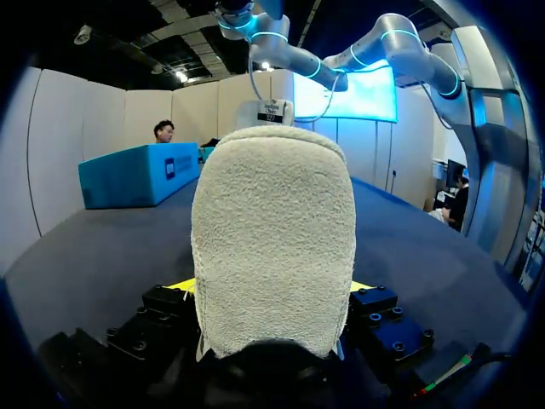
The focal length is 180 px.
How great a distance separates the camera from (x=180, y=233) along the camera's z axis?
0.802 ft

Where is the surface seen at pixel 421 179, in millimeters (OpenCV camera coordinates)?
(2236, -437, 1946)

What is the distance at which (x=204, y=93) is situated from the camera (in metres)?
2.063

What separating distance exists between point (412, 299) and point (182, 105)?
298.8 centimetres

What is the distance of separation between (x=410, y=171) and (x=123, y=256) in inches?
113.11

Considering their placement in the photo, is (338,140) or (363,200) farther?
(338,140)

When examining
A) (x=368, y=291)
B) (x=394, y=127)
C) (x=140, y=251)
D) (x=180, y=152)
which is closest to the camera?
(x=368, y=291)

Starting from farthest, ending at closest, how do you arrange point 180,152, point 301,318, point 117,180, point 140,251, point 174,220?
point 180,152, point 117,180, point 174,220, point 140,251, point 301,318

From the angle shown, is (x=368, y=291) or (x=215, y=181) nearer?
(x=215, y=181)

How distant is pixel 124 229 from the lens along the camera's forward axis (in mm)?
240

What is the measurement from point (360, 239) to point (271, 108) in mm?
206

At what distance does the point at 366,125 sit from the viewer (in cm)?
182.3

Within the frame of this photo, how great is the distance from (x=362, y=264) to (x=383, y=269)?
1.06 inches

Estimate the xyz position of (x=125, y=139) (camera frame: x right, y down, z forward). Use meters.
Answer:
(-1.877, -0.899, 1.633)

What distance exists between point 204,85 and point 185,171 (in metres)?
2.328

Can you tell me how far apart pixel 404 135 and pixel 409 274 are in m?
2.616

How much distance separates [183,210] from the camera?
33.4 cm

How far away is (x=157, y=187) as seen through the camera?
1.177ft

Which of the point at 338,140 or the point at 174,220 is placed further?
the point at 338,140

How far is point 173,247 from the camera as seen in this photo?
0.206 m

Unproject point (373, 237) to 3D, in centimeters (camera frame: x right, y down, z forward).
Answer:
(15.1, 4.2, 23.3)

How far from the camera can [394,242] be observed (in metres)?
0.215

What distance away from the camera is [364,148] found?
1925 mm
